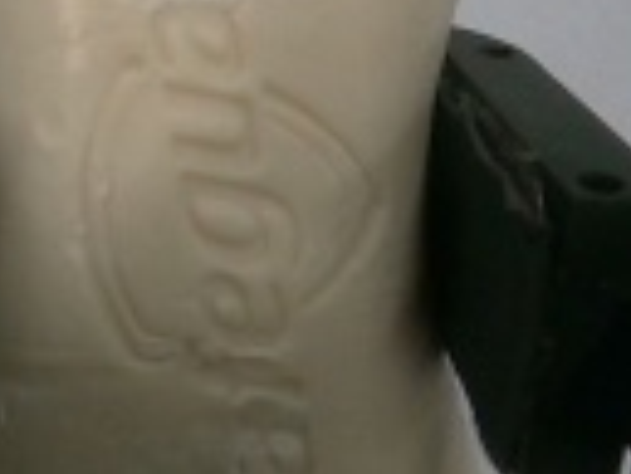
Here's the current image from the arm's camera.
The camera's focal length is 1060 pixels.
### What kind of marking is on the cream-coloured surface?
Raised lettering and a curved outline

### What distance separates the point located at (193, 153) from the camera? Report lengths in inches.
about 3.3 inches

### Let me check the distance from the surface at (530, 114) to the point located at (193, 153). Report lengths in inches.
about 1.1 inches

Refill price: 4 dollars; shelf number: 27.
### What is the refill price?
The refill price is 4 dollars.

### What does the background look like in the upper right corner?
Plain and pale grey

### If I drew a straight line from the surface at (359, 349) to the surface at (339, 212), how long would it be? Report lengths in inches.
about 0.5 inches

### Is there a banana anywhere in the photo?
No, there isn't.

